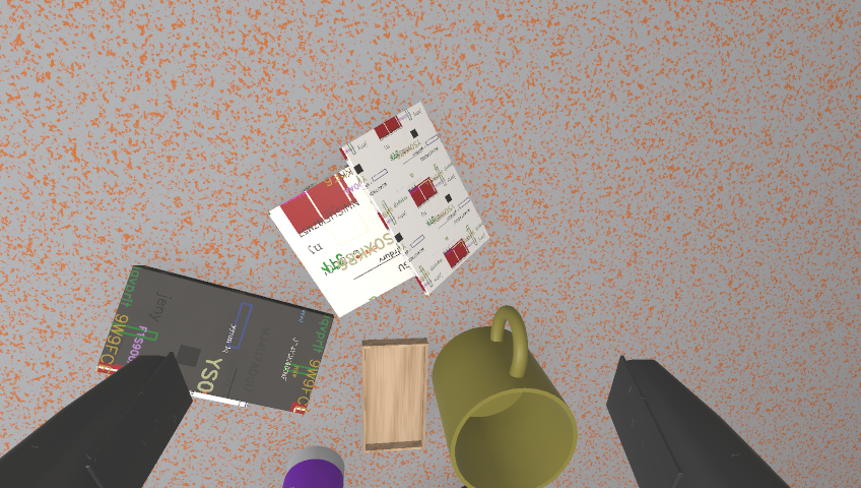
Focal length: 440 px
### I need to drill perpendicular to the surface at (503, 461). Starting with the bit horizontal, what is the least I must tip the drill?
0°

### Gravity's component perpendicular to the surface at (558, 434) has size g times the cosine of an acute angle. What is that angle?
90°

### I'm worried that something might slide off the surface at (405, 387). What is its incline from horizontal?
0°

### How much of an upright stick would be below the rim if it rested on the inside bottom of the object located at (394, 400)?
0.8 cm

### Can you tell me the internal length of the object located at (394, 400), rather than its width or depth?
9.6 cm

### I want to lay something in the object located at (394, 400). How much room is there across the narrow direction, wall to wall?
4.8 cm

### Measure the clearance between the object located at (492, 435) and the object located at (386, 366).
0.6 cm

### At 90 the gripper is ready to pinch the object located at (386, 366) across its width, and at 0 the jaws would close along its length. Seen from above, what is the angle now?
88°

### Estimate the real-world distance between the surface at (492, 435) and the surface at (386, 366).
10.5 cm

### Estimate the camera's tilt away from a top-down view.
18°

